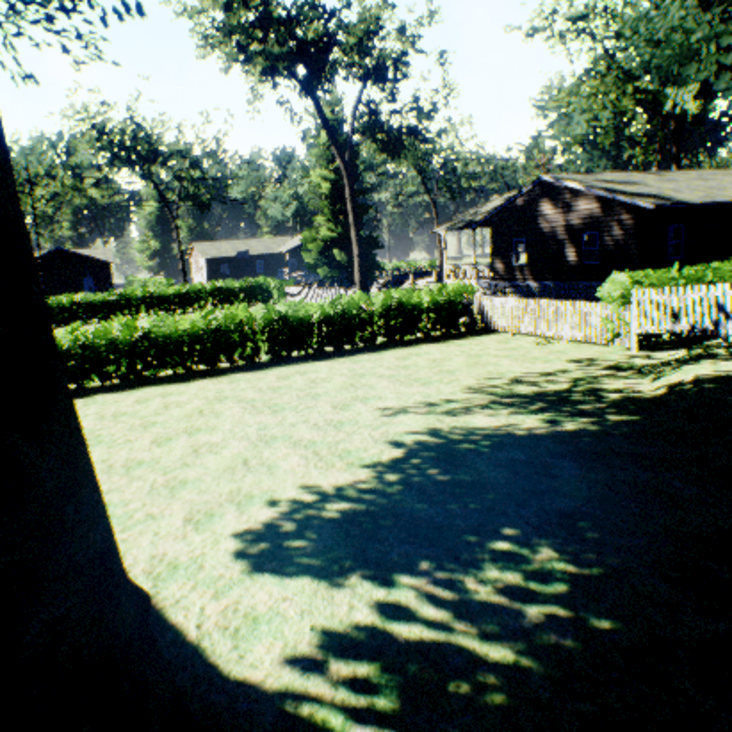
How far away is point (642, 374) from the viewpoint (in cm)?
1432

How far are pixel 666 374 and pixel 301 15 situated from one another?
2527cm

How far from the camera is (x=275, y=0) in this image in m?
28.8

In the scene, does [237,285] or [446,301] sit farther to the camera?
[237,285]

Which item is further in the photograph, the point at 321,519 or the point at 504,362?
the point at 504,362

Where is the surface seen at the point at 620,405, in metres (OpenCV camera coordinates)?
(5.05, 0.77, 11.98)

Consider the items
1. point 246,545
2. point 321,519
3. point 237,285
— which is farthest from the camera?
point 237,285

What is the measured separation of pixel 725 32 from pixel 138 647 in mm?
32516

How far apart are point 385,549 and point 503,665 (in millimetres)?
2106

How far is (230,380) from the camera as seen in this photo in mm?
16754

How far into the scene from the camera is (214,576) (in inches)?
252

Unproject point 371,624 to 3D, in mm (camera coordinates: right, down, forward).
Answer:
(26, 2403, 5500)

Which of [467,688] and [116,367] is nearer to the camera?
[467,688]

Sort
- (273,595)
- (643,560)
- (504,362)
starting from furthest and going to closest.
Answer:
(504,362), (643,560), (273,595)

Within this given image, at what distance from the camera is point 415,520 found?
7483 mm

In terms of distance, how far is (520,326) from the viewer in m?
20.7

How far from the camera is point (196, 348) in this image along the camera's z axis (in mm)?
18260

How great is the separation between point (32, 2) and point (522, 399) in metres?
11.2

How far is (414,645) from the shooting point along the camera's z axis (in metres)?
5.20

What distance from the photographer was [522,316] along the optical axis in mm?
20581

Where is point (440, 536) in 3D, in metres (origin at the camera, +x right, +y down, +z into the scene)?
(0.86, 2.04, 7.06)

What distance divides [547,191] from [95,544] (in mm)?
31662

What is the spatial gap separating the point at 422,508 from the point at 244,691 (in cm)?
363
